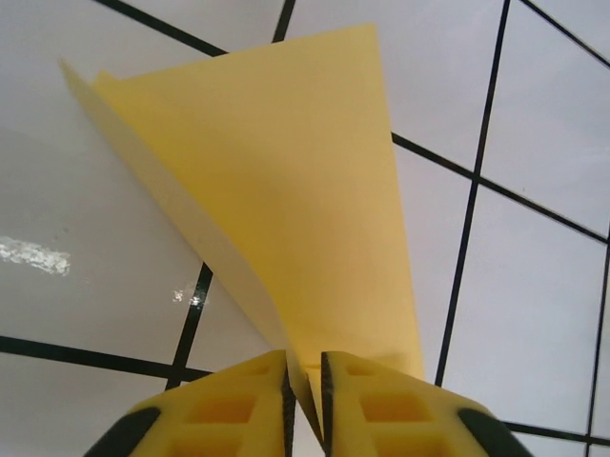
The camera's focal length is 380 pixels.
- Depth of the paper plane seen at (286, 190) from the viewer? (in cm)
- 12.4 cm
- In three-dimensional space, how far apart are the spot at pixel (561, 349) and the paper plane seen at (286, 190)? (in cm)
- 15.8 cm
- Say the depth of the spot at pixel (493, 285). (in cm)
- 16.4 cm
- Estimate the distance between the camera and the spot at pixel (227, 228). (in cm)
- 11.6 cm
